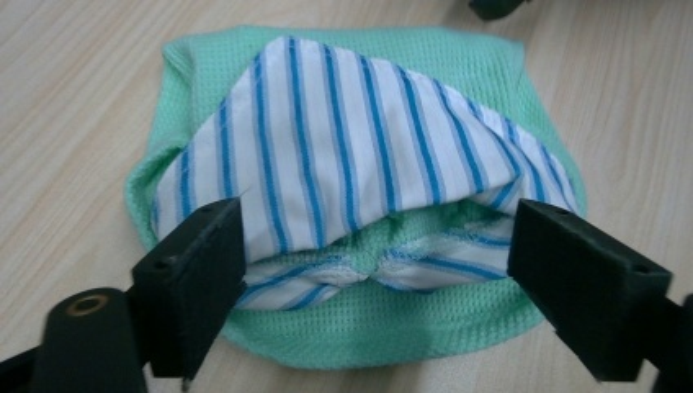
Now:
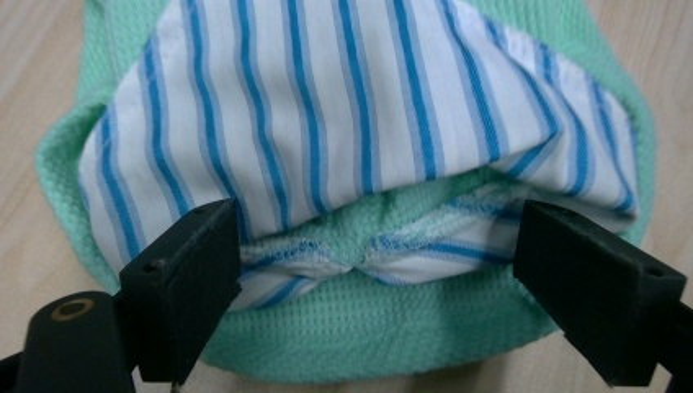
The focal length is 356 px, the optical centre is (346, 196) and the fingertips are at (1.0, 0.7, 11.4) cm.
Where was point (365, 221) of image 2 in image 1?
[379, 239]
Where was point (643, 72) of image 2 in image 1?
[581, 151]
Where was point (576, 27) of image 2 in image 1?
[533, 114]
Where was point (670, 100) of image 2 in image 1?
[601, 173]
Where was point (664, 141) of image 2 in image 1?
[596, 203]
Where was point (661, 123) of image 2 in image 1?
[594, 190]
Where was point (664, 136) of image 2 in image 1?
[596, 199]
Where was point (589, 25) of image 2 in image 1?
[542, 114]
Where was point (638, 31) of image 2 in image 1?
[578, 121]
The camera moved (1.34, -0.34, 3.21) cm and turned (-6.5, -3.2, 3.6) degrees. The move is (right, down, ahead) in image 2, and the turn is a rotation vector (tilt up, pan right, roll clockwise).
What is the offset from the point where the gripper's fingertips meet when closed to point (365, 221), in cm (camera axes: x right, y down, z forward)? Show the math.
Same point in image 1: (379, 239)
Lens distortion: small
With the camera's turn undone = (379, 239) rotated by (6.5, 3.2, -3.6) degrees = (400, 196)
Disparity in x = 400 - 365 = 35 px
Pixels from centre = 400 - 346 = 54 px
Depth = (focal length * move right - pixels from centre * move ahead) / disparity = (356 * 1.34 - 54 * 3.21) / 35 = (477.04 - 173.34) / 35 = 303.7 / 35 = 8.7 cm
Right of the camera = (x - centre x) * depth / focal length = (365 - 346) * 8.7 / 356 = 0.5 cm
Down from the camera = (y - centre y) * depth / focal length = (221 - 196) * 8.7 / 356 = 0.6 cm
From the fingertips = (right, down, depth) - fingertips = (0.5, 0.6, 8.7) - (1.0, 0.7, 11.4) = (-0.5, -0.1, -2.7) cm
Between the fingers? yes
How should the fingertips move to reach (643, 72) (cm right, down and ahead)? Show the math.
Same point in image 1: (581, 151)
Lens distortion: small
With the camera's turn undone = (581, 151) rotated by (6.5, 3.2, -3.6) degrees = (612, 90)
Disparity in x = 612 - 643 = -31 px
Pixels from centre = 612 - 346 = 266 px
Depth = (focal length * move right - pixels from centre * move ahead) / disparity = (356 * 1.34 - 266 * 3.21) / (-31) = (477.04 - 853.86) / (-31) = -376.82 / (-31) = 12.2 cm
Right of the camera = (x - centre x) * depth / focal length = (643 - 346) * 12.2 / 356 = 10.2 cm
Down from the camera = (y - centre y) * depth / focal length = (72 - 196) * 12.2 / 356 = -4.2 cm
From the fingertips = (right, down, depth) - fingertips = (10.2, -4.2, 12.2) - (1.0, 0.7, 11.4) = (9.2, -4.9, 0.8) cm
Between the fingers? no
